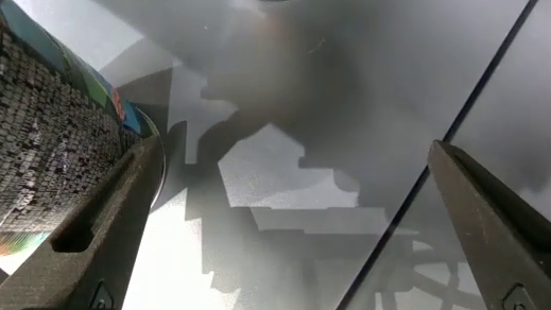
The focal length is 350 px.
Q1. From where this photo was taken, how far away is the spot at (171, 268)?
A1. ~157 millimetres

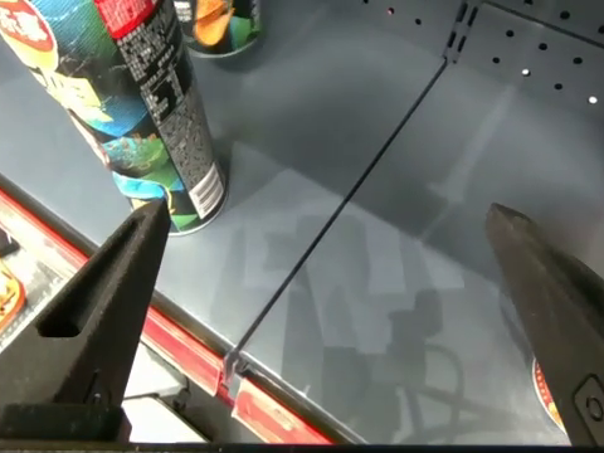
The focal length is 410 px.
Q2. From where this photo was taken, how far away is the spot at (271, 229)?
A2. ~283 millimetres

